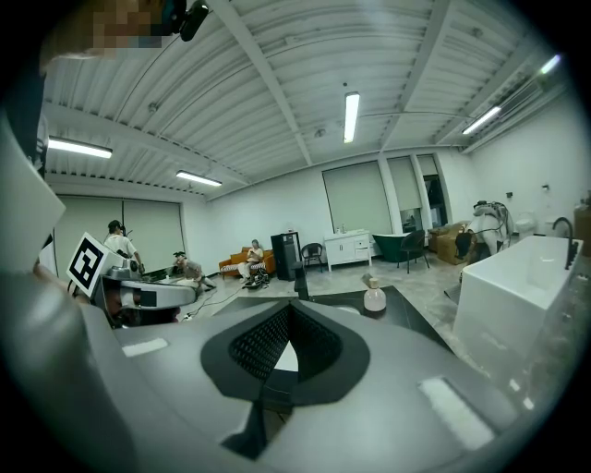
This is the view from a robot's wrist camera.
<question>Is the separation between the spot at pixel column 205, row 245 and the camera under 2.6 metres? Return a boolean.</question>
<answer>False</answer>
<question>Give me the depth of the spot at pixel column 239, row 142. Report lengths in m.</question>
<answer>2.11 metres.</answer>
<question>Check: the spot at pixel column 250, row 269 nearer than 6 metres to camera? Return a boolean.</question>
<answer>True</answer>
<question>What's the z-distance of the spot at pixel column 237, row 131 from the camera in m?</question>
<answer>1.82 metres.</answer>
<question>Which is the far one, the spot at pixel column 311, row 126 or the spot at pixel column 200, row 216?</question>
<answer>The spot at pixel column 200, row 216.</answer>
<question>how far away is the spot at pixel column 408, row 140 from the camera in this shot
Report lengths in m.</question>
<answer>2.44 metres.</answer>
